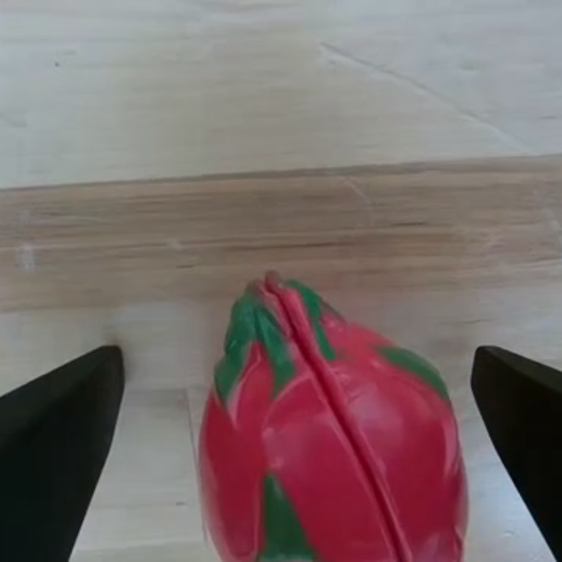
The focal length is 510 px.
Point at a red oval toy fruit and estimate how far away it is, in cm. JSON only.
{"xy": [333, 478], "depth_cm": 6.9}
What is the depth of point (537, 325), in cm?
11.2
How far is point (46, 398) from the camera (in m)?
0.079
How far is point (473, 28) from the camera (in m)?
0.088
